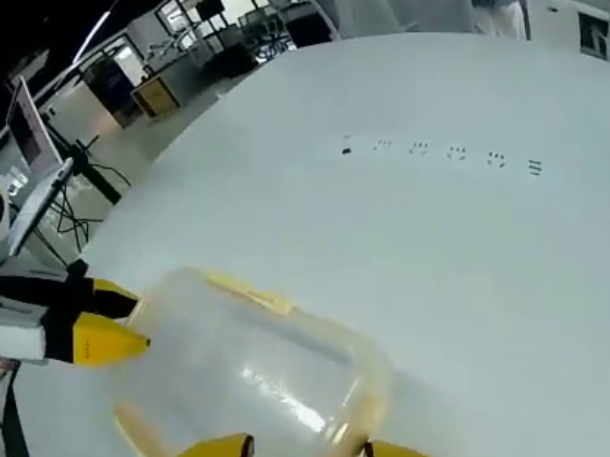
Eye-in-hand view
Along the viewing direction, how far away is point (327, 93)? Use cm. Reply in plain English. Its depth is about 52.0 cm.
i need the depth for point (543, 250)
Use cm. Reply in plain English. Maybe 19.1 cm.
is point (194, 175) more distant from the lens than point (529, 137)
Write 1 for yes and 0 for no. 1
Measure how far point (353, 181) and point (529, 137) are from each other. Use cm. Reply in plain English. roughly 22.1 cm
Give me the depth of point (353, 181). Use cm. Reply in plain English. It's roughly 32.1 cm from the lens.
Camera-to-point (526, 185) range? Use cm. Reply in plain English. I'd estimate 23.8 cm.
Find the depth of point (213, 410). Use cm. Reply in plain English. Estimated at 17.4 cm.
